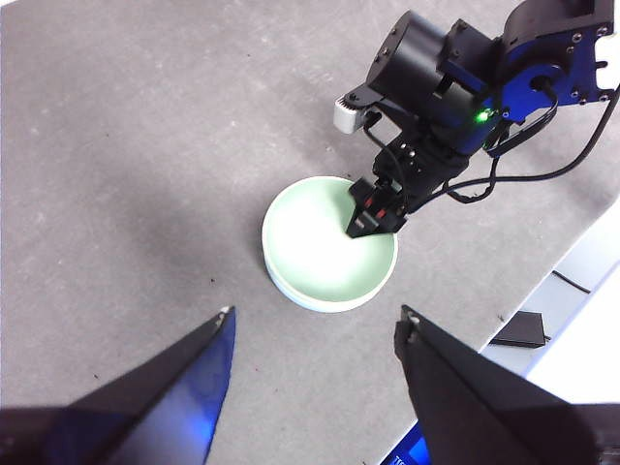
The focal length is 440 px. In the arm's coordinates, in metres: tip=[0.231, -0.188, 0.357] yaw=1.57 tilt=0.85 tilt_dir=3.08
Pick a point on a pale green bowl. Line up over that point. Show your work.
Pale green bowl: pixel (330, 271)
Going straight down, the gripper lands at: (297, 423)
Gap right in the image ≈ 0.032 m
Gap up in the image ≈ 0.142 m
Image right, in the arm's axes = (cos(yaw), sin(yaw)) = (cos(1.57), sin(1.57)) = (0.001, 1.000)
Image up, in the arm's axes = (-sin(yaw), cos(yaw)) = (-1.000, 0.001)
Move = gap right × image right + gap up × image up = 0.032 × (0.001, 1.000) + 0.142 × (-1.000, 0.001) = (-0.142, 0.032) m
New position = tip + move = (0.231, -0.188) + (-0.142, 0.032) = (0.089, -0.156) m
Length of the move = √((-0.142)² + 0.032²) = 0.146 m
Lined up before the move (within 0.02 m)? 0.146 ≥ 0.02, so no
